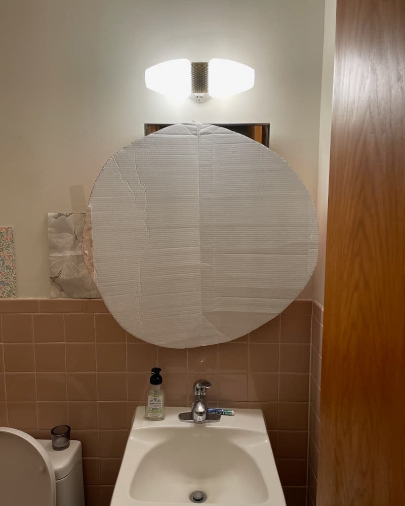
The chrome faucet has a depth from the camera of 187 centimetres.
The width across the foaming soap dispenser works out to 6 centimetres.
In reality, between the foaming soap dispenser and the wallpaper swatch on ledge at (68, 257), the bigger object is the wallpaper swatch on ledge.
